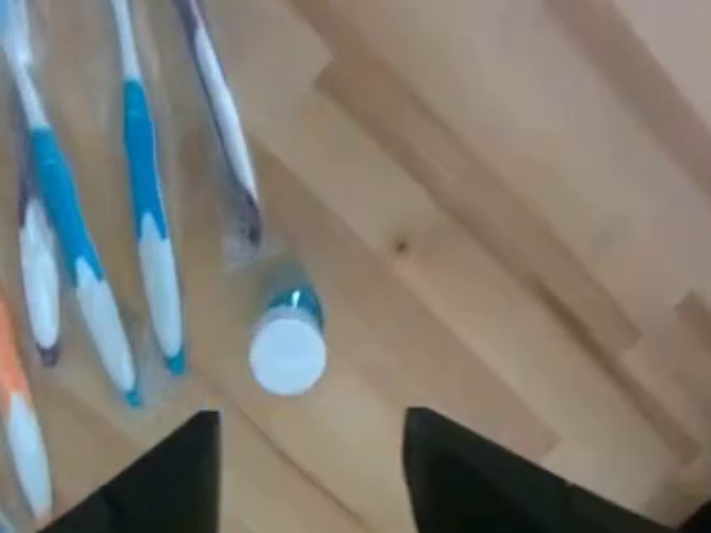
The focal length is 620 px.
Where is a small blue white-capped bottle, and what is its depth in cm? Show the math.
Position in the image: (289, 349)
Opposite edges: (257, 324), (323, 333)
Span in pixels = √((323 − 257)² + (333 − 324)²) = 67 px
Physical span ≈ 1.9 cm
Depth = focal length × physical span ÷ span in pixels = 620 × 1.9 ÷ 67 = 17.6 cm
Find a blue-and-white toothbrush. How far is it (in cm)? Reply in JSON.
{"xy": [158, 258], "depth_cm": 25.6}
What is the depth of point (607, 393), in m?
0.291
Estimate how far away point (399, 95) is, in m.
0.245
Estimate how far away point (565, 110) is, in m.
0.251
